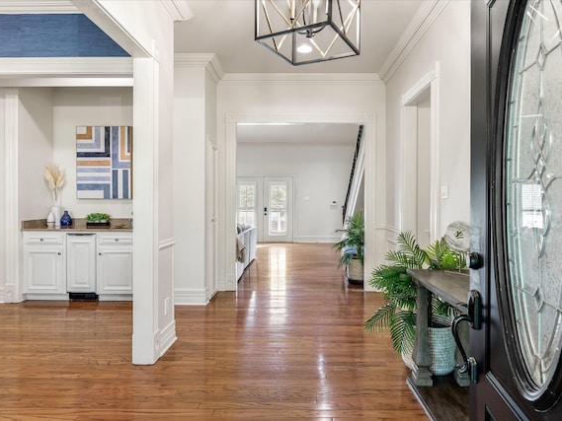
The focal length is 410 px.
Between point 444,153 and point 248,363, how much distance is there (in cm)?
228

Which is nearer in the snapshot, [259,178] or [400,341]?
[400,341]

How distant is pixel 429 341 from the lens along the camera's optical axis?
2.57 metres

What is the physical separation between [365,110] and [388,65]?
781 mm

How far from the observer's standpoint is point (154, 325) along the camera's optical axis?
312 centimetres

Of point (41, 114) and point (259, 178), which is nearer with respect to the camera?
point (41, 114)

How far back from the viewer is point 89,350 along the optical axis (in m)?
3.36

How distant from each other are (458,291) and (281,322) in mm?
2437

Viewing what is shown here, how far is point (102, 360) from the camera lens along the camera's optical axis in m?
3.15

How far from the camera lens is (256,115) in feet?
18.5

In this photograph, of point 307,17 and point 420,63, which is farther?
point 420,63

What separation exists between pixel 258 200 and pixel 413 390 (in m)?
10.0

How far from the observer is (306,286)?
5.83m

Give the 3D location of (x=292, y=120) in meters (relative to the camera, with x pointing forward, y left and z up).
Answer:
(5.65, -0.17, 1.24)

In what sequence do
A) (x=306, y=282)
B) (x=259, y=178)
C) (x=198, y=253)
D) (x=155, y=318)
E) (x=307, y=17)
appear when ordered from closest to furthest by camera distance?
(x=307, y=17) → (x=155, y=318) → (x=198, y=253) → (x=306, y=282) → (x=259, y=178)

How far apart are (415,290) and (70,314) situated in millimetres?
3682

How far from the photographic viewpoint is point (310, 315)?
4.32 metres

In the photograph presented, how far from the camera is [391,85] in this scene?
205 inches

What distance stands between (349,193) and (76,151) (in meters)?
5.39

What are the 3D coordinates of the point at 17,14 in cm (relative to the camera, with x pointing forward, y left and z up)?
(365, 230, 172)

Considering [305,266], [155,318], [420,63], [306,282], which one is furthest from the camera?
[305,266]

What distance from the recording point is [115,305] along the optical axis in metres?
4.84

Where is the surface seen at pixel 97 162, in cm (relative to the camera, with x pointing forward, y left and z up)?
(536, 237, 63)
